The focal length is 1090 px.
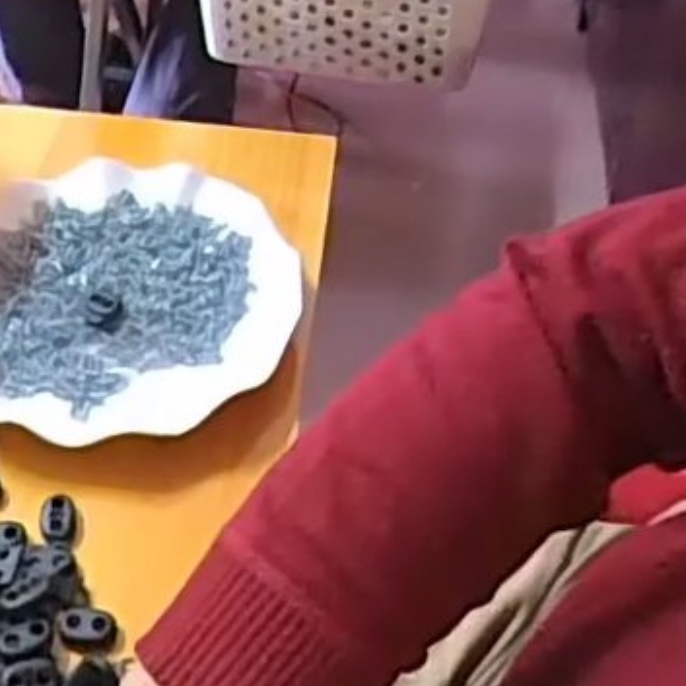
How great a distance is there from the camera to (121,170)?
23.25 inches

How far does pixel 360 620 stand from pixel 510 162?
1.223m

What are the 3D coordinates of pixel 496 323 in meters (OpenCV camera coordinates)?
(0.050, -0.008, 0.373)

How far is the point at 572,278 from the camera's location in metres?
0.362

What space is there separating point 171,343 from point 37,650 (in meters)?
0.161

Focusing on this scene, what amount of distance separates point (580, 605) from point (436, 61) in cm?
37.9

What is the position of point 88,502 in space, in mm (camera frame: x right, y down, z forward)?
(-109, 67, 473)

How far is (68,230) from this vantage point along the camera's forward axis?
56.4cm

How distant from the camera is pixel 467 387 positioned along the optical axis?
36.4 cm

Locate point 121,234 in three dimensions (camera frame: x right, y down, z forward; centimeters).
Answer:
(-11.7, -5.7, 56.8)

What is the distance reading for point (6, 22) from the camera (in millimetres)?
1316

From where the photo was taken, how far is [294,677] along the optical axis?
345 millimetres

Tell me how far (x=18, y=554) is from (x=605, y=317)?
0.249 metres

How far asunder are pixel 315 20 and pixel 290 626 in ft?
1.391

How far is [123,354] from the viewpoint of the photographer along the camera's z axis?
52.4 centimetres

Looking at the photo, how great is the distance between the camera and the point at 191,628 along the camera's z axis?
0.352m

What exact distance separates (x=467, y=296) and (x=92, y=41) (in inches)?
45.21

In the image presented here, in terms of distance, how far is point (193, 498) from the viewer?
0.484 m
